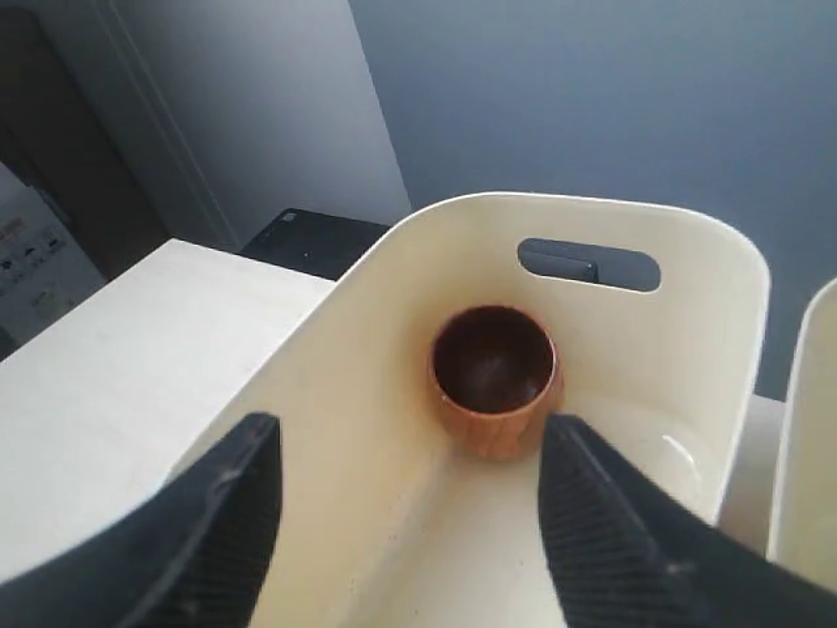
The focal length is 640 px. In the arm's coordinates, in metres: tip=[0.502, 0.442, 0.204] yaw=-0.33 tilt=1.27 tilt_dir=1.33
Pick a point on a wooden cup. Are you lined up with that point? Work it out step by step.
Wooden cup: pixel (496, 380)
Going straight down, the gripper lands: below the picture
Offset right in the picture ≈ 0.002 m
Offset up in the picture ≈ 0.192 m
Picture right, in the arm's axes = (cos(yaw), sin(yaw)) = (cos(-0.33), sin(-0.33)) = (0.946, -0.324)
Picture up, in the arm's axes = (-sin(yaw), cos(yaw)) = (0.324, 0.946)
Move = offset right · picture right + offset up · picture up = 0.002 · (0.946, -0.324) + 0.192 · (0.324, 0.946) = (0.064, 0.181) m
Target = tip + move = (0.502, 0.442) + (0.064, 0.181) = (0.566, 0.623) m
Length of the move = √(0.064² + 0.181²) = 0.192 m
Lined up (within 0.02 m)? 0.192 ≥ 0.02, so no
